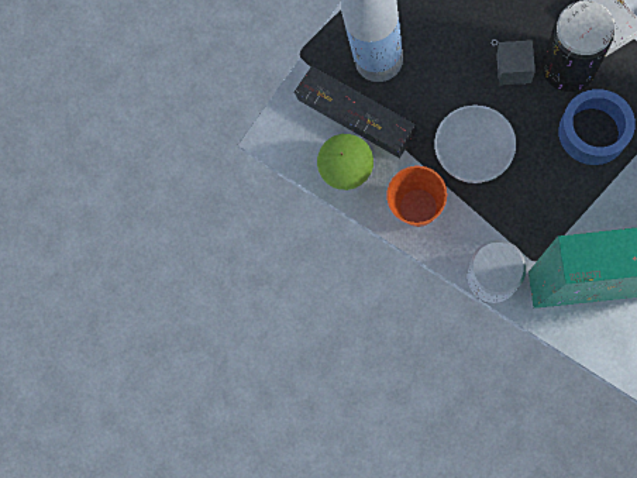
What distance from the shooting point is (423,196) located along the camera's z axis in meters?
1.159

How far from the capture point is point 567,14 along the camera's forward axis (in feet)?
3.354

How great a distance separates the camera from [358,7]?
0.996 metres

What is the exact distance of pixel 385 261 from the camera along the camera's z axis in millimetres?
1902

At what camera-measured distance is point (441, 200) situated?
1102 millimetres

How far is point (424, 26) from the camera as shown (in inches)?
47.64

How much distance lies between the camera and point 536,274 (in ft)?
3.407

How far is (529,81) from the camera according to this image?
1.159 meters

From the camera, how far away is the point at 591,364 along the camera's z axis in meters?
1.086
